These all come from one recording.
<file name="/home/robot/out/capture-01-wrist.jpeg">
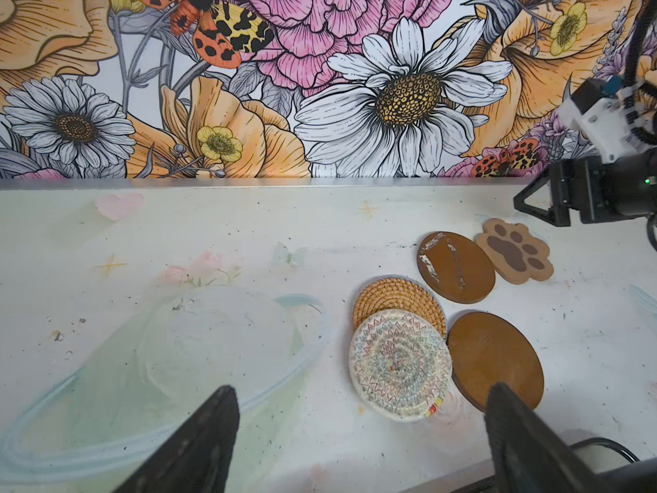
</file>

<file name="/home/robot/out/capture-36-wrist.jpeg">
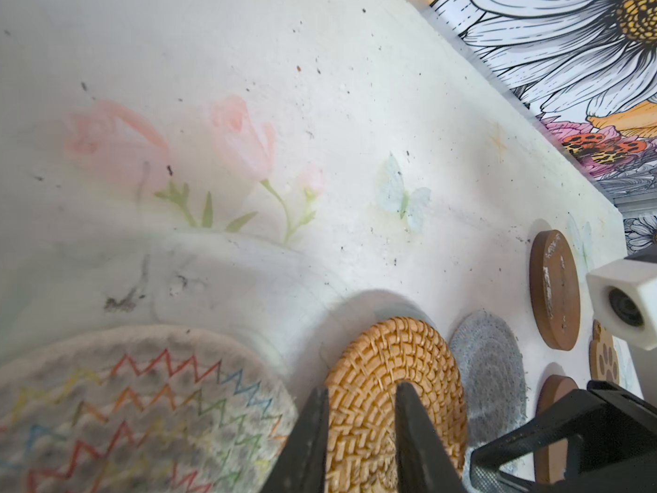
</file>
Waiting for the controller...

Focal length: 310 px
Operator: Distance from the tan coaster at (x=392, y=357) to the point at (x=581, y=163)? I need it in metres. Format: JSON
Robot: {"result_m": 0.564}
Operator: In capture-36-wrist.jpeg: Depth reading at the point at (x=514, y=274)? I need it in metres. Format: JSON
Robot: {"result_m": 0.253}
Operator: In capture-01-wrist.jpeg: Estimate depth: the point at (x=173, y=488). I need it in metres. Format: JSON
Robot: {"result_m": 0.072}
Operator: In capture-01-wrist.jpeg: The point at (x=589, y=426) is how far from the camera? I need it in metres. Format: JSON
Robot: {"result_m": 0.316}
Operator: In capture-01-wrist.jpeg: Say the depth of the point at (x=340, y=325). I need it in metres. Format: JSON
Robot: {"result_m": 0.364}
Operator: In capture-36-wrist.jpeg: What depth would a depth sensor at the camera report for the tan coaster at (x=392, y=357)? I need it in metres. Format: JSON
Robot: {"result_m": 0.145}
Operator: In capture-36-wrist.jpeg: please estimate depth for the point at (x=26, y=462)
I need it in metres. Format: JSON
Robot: {"result_m": 0.080}
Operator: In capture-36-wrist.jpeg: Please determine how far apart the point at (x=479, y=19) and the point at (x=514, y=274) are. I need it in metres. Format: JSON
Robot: {"result_m": 0.208}
